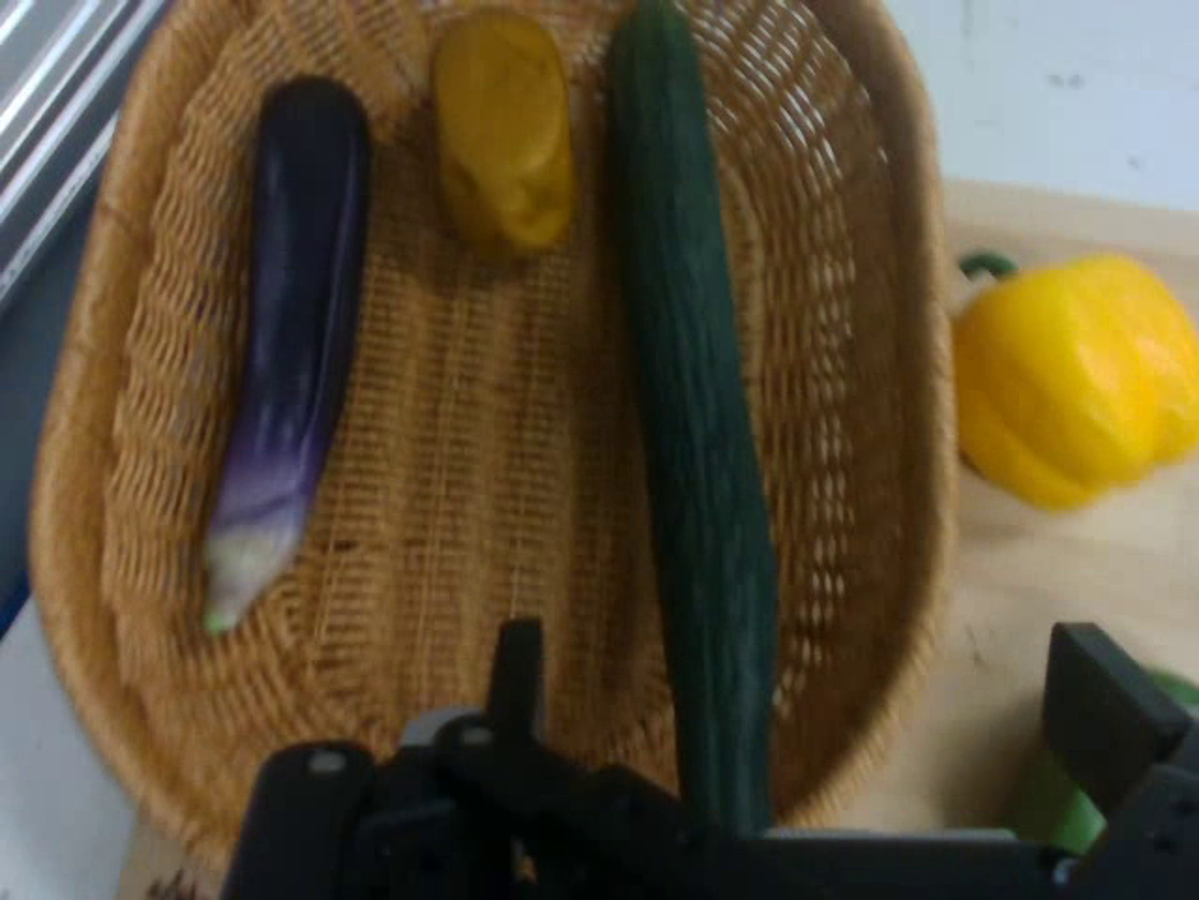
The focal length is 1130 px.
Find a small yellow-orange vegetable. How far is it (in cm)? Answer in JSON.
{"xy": [503, 132], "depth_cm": 37.8}
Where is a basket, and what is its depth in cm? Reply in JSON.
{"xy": [469, 507], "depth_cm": 38.8}
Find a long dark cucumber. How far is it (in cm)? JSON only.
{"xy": [695, 411], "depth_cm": 34.8}
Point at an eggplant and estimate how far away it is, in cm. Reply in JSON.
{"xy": [293, 319], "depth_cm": 37.2}
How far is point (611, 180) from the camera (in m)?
0.41
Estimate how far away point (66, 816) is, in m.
0.35
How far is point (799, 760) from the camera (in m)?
0.32
